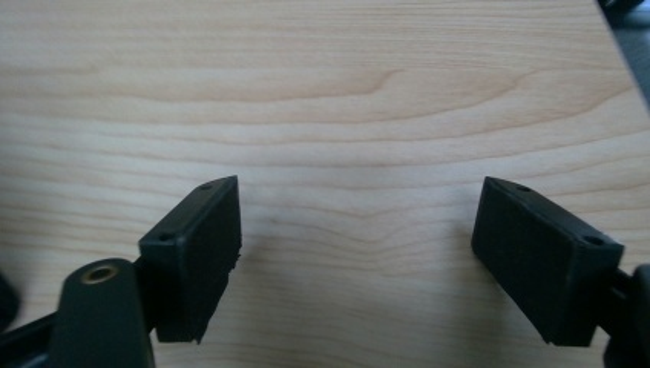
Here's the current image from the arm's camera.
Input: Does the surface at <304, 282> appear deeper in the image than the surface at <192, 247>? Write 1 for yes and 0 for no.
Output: 1
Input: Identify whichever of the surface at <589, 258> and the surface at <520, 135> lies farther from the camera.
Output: surface at <520, 135>
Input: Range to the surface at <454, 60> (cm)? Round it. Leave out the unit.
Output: 14
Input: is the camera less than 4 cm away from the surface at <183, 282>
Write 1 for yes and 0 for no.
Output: 0
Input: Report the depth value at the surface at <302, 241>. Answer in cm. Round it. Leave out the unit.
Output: 11
